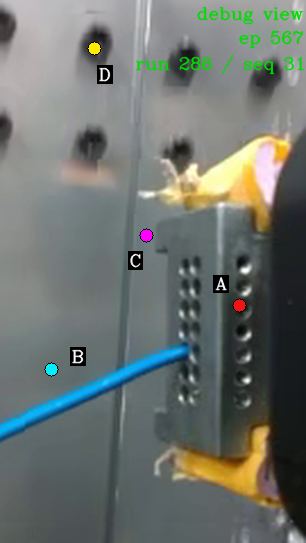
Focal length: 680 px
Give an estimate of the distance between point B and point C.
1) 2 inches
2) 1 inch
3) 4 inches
1) 2 inches
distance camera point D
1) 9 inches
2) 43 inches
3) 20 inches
1) 9 inches
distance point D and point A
6 inches
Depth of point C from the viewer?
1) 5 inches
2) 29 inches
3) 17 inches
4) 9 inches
4) 9 inches
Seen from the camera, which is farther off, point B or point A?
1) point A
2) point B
2) point B
